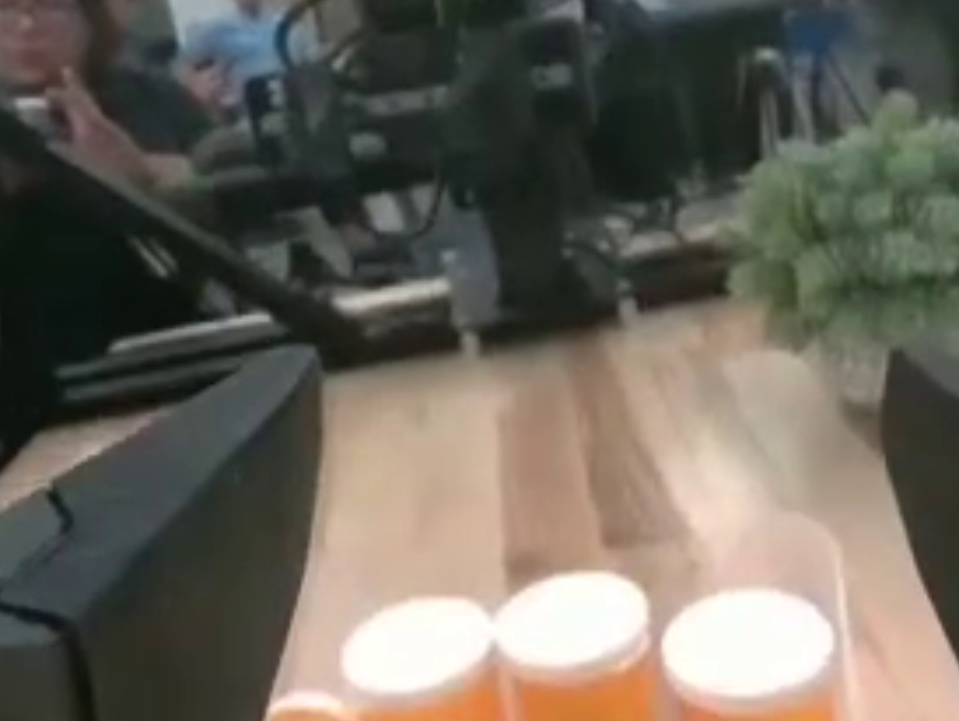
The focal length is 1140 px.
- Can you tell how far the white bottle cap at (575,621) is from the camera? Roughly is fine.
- about 0.33 m
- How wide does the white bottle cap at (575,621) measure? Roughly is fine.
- about 0.04 m
